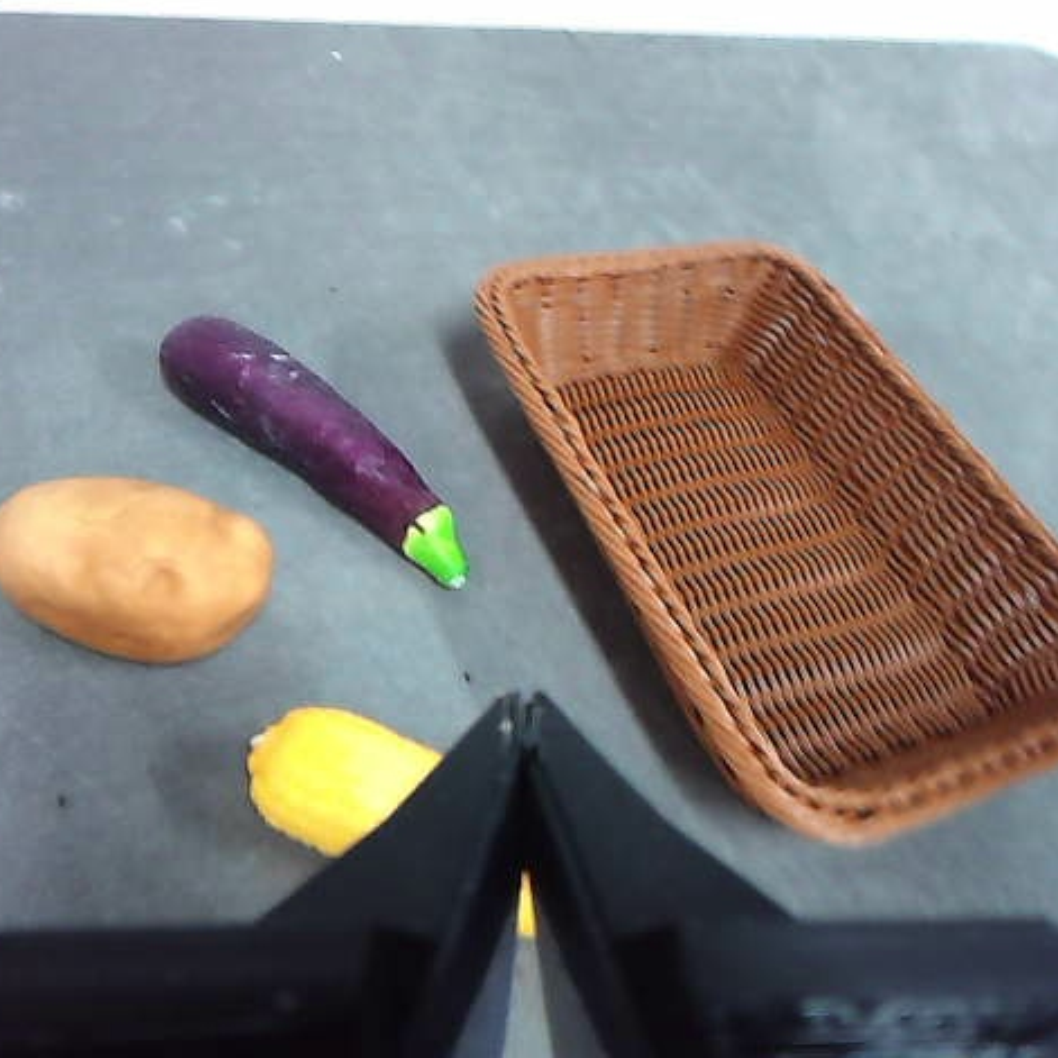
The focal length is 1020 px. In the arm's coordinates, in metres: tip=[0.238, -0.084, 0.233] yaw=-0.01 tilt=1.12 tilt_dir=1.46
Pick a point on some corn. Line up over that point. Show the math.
Corn: at (338, 780)
Spot straight below the gripper: below the picture
Offset right in the picture ≈ -0.021 m
Offset up in the picture ≈ 0.088 m
Picture right, in the arm's axes = (cos(yaw), sin(yaw)) = (cos(-0.01), sin(-0.01)) = (1.000, -0.010)
Picture up, in the arm's axes = (-sin(yaw), cos(yaw)) = (0.010, 1.000)
Move = offset right * picture right + offset up * picture up = -0.021 * (1.000, -0.010) + 0.088 * (0.010, 1.000) = (-0.020, 0.088) m
Target = tip + move = (0.238, -0.084) + (-0.020, 0.088) = (0.218, 0.004) m
Distance to move = sqrt((-0.020)^2 + 0.088^2) = 0.090 m
Lined up to begin with (within 0.02 m)? 0.090 >= 0.02, so no
